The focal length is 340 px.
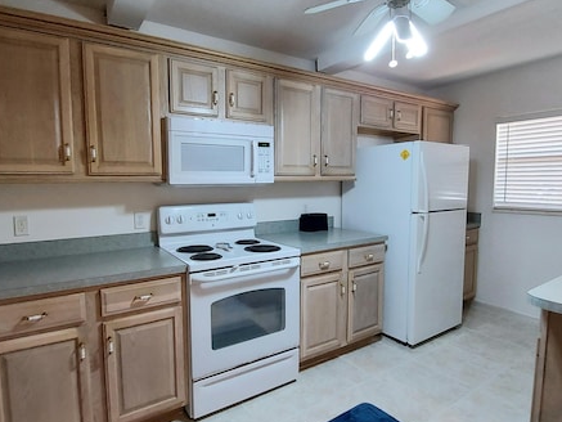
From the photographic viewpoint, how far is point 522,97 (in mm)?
3490

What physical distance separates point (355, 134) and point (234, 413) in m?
2.32

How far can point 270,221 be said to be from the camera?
9.54 ft

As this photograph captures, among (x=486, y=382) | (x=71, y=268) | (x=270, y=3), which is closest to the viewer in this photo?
(x=71, y=268)

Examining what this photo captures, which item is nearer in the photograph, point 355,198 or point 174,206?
point 174,206

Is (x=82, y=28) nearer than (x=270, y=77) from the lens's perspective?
Yes

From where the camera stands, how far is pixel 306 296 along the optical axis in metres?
2.41

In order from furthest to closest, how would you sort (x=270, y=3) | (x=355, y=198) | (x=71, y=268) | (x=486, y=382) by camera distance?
(x=355, y=198) → (x=486, y=382) → (x=270, y=3) → (x=71, y=268)

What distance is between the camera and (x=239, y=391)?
208 centimetres

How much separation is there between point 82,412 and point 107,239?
3.15 feet

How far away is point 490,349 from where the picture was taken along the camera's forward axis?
9.53 feet

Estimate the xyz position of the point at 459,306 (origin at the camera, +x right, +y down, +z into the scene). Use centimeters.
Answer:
(161, 87, 325)

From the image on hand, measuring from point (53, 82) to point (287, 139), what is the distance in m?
1.55

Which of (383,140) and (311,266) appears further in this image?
(383,140)

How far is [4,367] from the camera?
140cm

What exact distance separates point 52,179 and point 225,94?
3.85 feet

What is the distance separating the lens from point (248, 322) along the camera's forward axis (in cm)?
213

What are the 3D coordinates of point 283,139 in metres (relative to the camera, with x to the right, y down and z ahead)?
(0.01, -0.54, 2.58)

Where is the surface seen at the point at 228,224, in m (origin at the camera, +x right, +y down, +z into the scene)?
(-0.41, 0.10, 2.54)

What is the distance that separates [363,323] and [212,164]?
174cm

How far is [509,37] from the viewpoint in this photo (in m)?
2.75

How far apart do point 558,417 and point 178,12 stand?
2858mm

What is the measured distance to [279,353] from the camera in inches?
88.5
